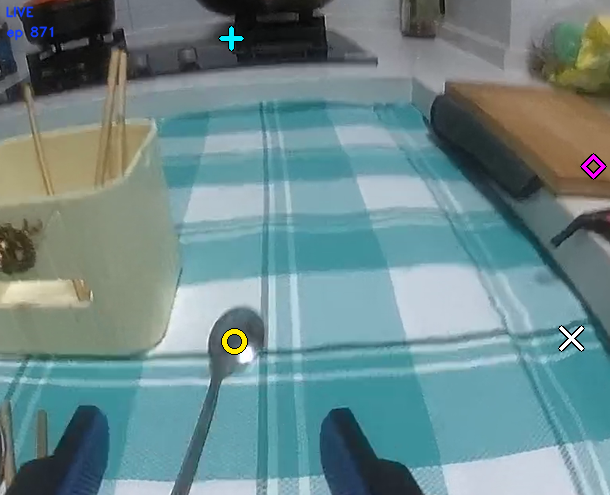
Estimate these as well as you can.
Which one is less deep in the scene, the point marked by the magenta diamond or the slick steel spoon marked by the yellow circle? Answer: the slick steel spoon marked by the yellow circle
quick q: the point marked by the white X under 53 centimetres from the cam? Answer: yes
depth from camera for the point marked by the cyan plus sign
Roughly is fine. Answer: 109 centimetres
